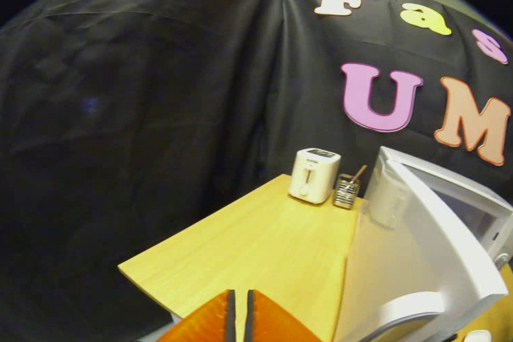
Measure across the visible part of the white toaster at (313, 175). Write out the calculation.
True size ≈ 12.9 cm
Edges: (292, 170), (334, 181)
Size in the image = √((334 - 292)² + (181 - 170)²) = 43 px
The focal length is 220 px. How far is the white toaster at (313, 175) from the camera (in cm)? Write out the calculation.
Depth = focal length × true size / size in the image = 220 × 12.9 / 43 = 66.0 cm
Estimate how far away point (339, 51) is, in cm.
60.4
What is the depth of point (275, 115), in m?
0.821
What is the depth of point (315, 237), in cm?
47.7
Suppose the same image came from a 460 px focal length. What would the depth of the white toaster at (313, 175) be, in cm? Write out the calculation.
Depth = focal length × true size / size in the image = 460 × 12.9 / 43 = 138.0 cm
